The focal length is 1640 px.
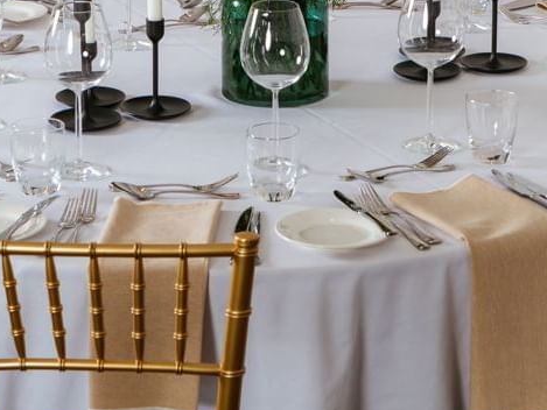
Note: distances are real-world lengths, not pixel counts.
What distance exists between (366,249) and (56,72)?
3.30 feet

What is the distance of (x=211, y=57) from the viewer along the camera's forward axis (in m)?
3.19

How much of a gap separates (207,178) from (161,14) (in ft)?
1.08

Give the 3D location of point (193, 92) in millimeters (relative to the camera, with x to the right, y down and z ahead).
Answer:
(-146, -205, 2988)

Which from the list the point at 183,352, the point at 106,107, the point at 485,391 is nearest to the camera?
the point at 183,352

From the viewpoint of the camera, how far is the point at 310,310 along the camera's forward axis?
226cm

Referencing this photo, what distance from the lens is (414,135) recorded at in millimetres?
2760

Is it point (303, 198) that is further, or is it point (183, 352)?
point (303, 198)

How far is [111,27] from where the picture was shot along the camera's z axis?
3.34 meters

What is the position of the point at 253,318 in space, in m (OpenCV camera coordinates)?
(-0.03, 0.16, 2.27)

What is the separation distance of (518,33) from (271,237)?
1.16m

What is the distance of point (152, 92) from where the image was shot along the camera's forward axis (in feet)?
9.70

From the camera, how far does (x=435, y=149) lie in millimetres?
2693

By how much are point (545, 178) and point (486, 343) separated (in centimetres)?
34

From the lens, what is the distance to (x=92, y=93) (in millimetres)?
2913

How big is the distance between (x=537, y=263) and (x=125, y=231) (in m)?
0.59

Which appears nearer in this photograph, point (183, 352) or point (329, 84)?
point (183, 352)

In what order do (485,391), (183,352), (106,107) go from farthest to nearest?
1. (106,107)
2. (485,391)
3. (183,352)

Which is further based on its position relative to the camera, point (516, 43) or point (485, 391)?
point (516, 43)

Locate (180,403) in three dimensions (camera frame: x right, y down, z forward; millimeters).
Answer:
(-130, 277, 2283)

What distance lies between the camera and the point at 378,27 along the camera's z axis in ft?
11.1

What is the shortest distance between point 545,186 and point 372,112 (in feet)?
1.44

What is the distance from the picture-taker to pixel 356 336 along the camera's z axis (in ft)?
7.55
